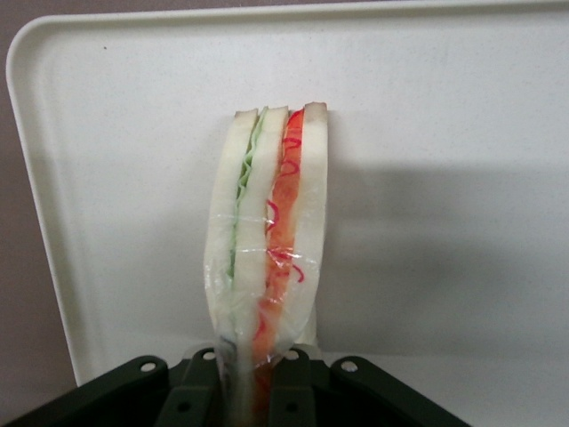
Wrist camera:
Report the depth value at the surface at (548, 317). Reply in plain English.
The surface at (548, 317) sits about 20.0cm away.

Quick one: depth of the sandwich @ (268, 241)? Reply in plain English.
Roughly 12.7cm from the viewpoint.

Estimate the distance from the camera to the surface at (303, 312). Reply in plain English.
11.9cm or so.

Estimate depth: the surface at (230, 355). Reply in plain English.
11.2cm or so.

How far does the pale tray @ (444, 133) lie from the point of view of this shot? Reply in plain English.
Roughly 17.9cm.

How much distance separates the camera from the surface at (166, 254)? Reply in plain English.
Depth: 22.1cm.

